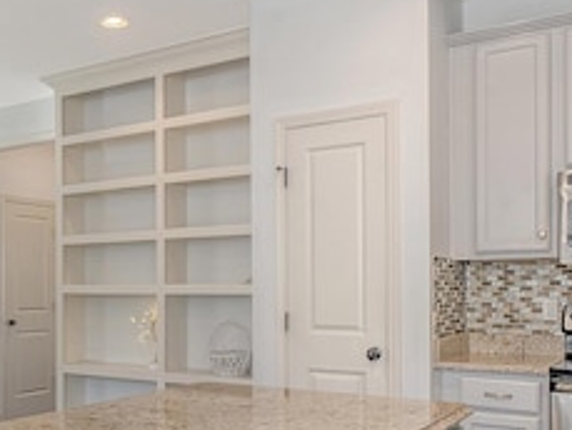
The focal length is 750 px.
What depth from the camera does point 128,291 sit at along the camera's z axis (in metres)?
4.73

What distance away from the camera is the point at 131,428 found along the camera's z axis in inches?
72.5

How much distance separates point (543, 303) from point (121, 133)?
264 cm

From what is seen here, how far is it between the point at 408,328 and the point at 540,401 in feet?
2.07

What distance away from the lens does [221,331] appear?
4.59m

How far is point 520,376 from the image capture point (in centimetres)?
350

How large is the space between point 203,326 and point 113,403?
245 cm

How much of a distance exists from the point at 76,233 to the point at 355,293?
2.25 metres

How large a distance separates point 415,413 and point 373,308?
1.57m

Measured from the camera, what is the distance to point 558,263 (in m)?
3.94

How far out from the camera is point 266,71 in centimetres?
404

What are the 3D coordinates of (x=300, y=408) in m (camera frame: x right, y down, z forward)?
(0.04, 0.57, 2.18)

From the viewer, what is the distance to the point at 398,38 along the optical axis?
12.3 feet

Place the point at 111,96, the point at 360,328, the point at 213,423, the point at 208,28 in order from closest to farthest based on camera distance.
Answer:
1. the point at 213,423
2. the point at 360,328
3. the point at 208,28
4. the point at 111,96

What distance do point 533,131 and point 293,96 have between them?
1.14 metres

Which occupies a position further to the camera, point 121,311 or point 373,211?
point 121,311

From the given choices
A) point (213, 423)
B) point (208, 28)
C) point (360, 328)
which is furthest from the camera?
point (208, 28)

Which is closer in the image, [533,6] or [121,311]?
[533,6]

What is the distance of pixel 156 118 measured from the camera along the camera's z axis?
4.71m

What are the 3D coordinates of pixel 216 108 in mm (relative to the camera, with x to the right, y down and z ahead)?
(-459, -649, 4728)

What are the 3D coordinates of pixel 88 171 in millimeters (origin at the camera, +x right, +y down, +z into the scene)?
(-1411, -310, 5195)

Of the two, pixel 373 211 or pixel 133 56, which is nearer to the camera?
pixel 373 211

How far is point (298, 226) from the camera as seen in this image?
3.90 metres
